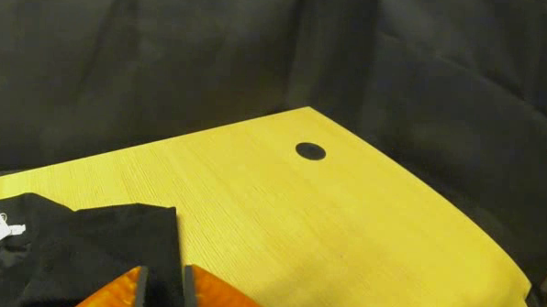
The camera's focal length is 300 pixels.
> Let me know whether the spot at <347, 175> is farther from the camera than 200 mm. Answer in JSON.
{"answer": true}
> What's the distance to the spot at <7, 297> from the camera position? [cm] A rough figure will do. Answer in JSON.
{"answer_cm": 16}
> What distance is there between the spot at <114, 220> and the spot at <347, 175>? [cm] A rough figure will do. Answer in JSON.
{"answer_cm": 33}
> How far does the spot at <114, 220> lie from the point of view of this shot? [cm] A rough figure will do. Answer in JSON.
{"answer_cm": 28}
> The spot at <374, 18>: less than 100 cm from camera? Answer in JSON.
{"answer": true}
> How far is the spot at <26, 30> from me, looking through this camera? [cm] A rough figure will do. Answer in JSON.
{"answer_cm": 26}
